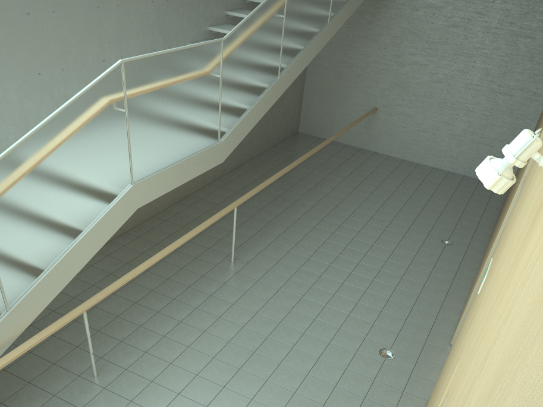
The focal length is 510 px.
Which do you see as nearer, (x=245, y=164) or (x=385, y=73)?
(x=245, y=164)

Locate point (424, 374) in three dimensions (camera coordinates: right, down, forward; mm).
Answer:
(1687, 1812, 5258)

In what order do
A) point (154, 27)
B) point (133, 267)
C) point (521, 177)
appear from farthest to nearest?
point (154, 27), point (133, 267), point (521, 177)

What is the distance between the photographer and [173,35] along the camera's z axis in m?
7.59

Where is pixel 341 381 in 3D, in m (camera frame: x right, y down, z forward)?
(0.74, 1.81, 5.03)

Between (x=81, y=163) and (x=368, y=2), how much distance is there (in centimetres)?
820

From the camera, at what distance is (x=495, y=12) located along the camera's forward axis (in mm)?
10063

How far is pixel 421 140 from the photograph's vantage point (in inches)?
442

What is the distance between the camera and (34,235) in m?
3.95

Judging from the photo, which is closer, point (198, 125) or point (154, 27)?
point (198, 125)

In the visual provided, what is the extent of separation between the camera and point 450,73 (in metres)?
10.6

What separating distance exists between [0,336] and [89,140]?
1.69 m

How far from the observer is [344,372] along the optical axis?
5.17m

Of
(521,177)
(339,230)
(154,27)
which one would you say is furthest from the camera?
(339,230)

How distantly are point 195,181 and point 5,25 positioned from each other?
4.00 metres

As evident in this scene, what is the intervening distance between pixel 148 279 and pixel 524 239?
535 centimetres

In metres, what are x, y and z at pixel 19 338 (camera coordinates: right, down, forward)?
(-2.66, 1.38, 5.16)

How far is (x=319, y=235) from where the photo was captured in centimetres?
797

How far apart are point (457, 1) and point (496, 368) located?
10395 millimetres

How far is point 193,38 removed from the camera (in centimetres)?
801

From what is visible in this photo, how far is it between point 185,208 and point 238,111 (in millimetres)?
2426

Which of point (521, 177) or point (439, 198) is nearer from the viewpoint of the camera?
point (521, 177)

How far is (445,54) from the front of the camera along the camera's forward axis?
1061cm
